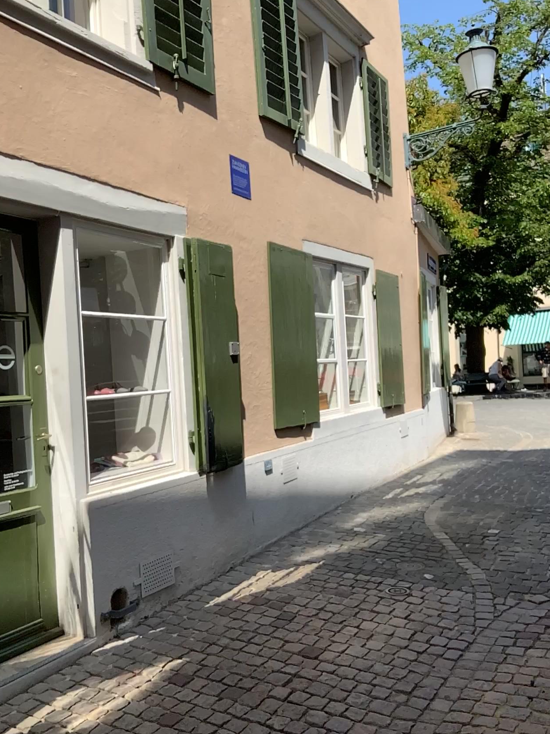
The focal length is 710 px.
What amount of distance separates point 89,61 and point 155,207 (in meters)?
0.86

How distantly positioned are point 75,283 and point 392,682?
8.27 ft

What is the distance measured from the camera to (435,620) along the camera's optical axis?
380cm

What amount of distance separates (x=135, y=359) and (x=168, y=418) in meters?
0.48

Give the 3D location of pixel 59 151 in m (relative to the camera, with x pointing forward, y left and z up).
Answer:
(3.69, 1.12, 1.12)

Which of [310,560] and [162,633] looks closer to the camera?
[162,633]

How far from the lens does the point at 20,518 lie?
3.62 metres

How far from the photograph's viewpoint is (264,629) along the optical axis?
3.77 m

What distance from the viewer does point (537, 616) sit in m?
3.74

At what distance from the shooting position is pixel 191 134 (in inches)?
195

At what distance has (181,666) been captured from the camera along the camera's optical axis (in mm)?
3390

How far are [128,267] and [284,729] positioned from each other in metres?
2.96

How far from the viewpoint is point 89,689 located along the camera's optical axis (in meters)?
3.21

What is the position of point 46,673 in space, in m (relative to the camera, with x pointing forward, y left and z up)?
(3.36, 1.08, -1.45)

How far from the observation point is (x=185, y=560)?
438cm

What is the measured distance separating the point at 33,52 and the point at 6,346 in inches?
60.9

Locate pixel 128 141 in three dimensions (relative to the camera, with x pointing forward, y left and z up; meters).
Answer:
(4.21, 0.87, 1.34)

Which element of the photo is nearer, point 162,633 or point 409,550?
point 162,633

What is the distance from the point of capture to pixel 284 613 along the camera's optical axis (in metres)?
3.98

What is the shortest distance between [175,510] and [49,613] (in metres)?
0.98
